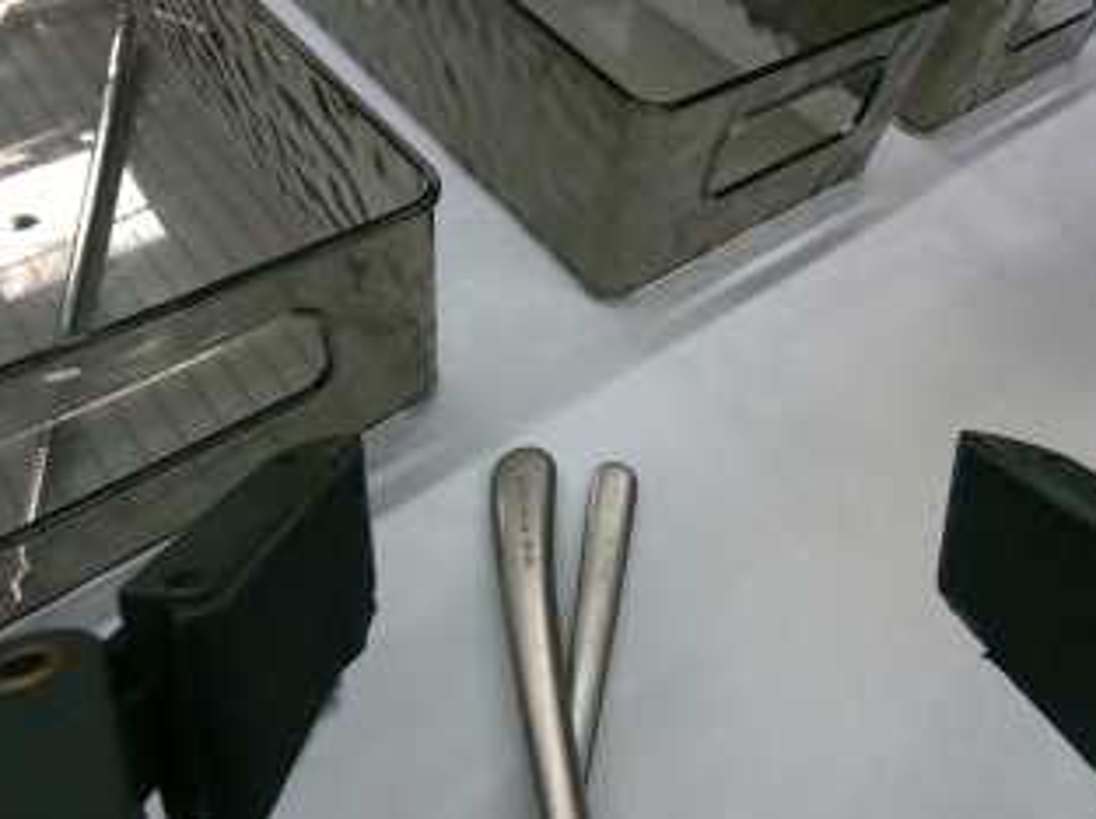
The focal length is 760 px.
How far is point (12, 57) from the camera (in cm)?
28.6
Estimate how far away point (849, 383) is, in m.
0.255
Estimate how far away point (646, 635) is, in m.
0.198
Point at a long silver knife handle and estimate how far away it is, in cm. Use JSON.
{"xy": [611, 491], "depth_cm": 21.7}
